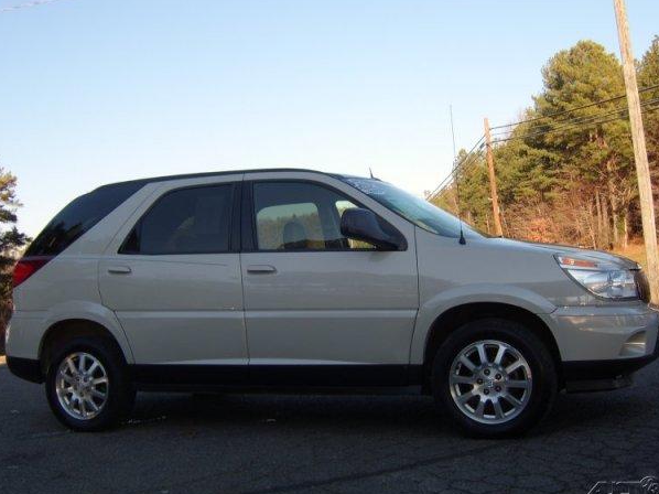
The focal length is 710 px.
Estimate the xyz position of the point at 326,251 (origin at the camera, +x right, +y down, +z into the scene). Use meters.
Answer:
(-0.02, 0.03, 5.06)

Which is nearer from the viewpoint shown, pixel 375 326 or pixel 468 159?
pixel 375 326

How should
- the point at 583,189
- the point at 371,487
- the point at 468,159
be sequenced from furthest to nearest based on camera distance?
1. the point at 583,189
2. the point at 468,159
3. the point at 371,487

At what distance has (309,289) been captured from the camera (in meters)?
5.01

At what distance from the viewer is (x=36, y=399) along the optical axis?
7.50 metres

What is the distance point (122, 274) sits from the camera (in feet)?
18.1

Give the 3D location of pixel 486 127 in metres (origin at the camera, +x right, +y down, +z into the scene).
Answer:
(7.45, -5.68, 33.90)

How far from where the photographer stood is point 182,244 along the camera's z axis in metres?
5.49

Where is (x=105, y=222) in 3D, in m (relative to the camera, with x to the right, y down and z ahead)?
(-1.81, -0.20, 5.78)

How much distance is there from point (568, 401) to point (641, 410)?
0.66 m

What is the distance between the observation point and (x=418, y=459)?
4.43 metres

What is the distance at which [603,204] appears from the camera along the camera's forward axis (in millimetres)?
52138

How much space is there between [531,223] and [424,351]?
5152 cm

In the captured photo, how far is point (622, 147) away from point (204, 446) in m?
47.6

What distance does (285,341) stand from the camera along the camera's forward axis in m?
5.08

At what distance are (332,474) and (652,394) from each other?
10.3ft

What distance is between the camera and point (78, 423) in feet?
18.8

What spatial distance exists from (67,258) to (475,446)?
345cm

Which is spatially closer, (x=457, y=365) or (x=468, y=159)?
(x=457, y=365)

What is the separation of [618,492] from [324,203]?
273cm

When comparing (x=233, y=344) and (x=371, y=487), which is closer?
(x=371, y=487)

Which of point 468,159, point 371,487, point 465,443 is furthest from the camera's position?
point 468,159

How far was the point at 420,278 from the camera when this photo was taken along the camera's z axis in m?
4.82
